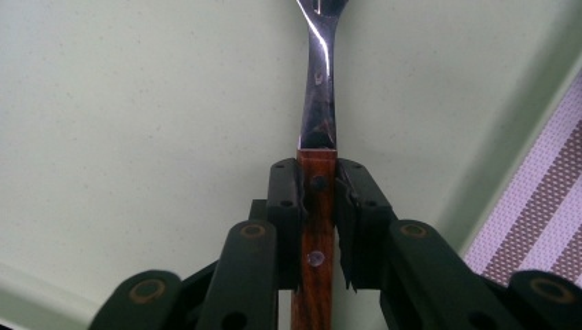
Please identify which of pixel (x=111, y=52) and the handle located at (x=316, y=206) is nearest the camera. The handle located at (x=316, y=206).
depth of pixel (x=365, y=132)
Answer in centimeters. 12 centimetres.
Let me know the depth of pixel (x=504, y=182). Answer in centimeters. 11 centimetres.
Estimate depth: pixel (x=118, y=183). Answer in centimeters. 13 centimetres.
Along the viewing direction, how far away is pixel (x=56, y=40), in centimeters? 12 centimetres.
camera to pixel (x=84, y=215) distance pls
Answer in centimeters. 13 centimetres.
